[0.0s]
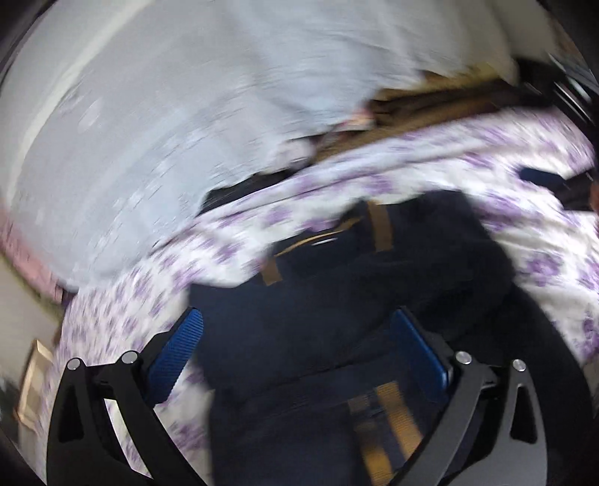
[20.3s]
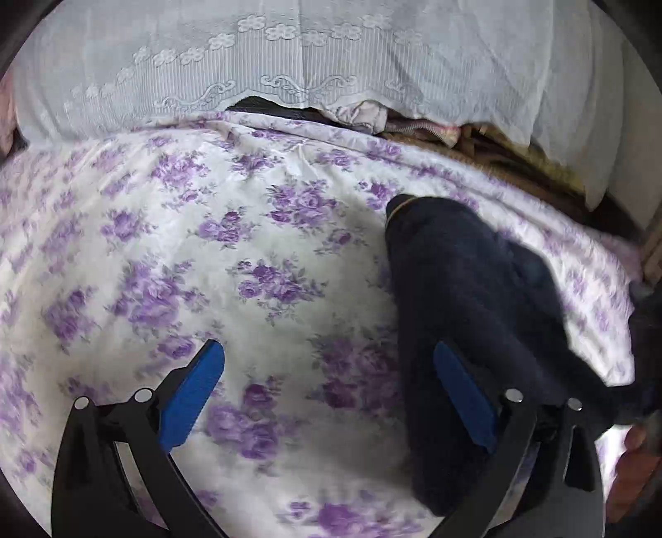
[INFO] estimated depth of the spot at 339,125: 17 in
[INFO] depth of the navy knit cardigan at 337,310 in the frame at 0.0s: 9 in
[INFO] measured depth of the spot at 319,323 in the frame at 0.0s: 9 in
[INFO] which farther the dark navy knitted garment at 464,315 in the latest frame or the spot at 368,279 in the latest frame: the spot at 368,279 in the latest frame
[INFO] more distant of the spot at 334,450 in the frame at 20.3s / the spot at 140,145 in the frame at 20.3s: the spot at 140,145 in the frame at 20.3s
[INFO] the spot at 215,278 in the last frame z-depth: 7 in
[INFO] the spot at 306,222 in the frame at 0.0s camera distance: 13 in
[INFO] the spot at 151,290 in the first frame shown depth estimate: 15 in
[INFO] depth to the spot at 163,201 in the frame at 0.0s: 21 in
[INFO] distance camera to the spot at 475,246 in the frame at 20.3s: 6 in
